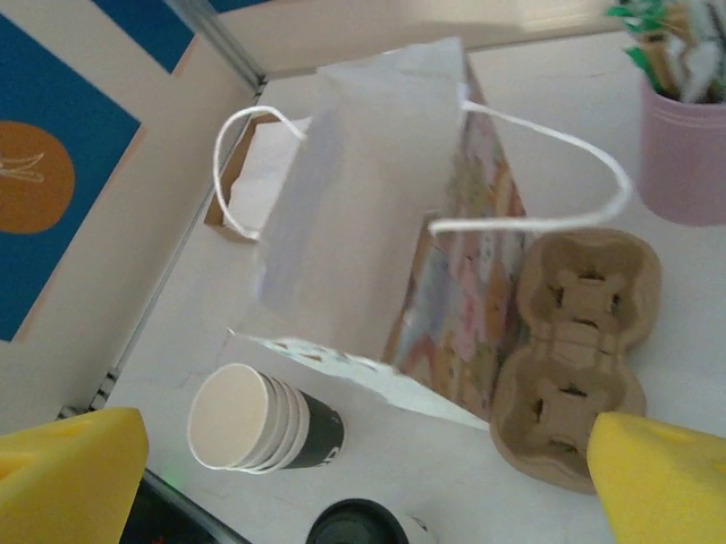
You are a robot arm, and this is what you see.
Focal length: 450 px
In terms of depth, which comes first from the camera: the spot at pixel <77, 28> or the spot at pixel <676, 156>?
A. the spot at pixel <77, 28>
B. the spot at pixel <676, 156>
B. the spot at pixel <676, 156>
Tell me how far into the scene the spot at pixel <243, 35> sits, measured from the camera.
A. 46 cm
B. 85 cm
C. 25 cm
B. 85 cm
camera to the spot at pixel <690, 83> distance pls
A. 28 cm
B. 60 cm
A. 28 cm
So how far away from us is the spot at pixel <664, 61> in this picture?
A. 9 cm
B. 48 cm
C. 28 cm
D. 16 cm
C. 28 cm
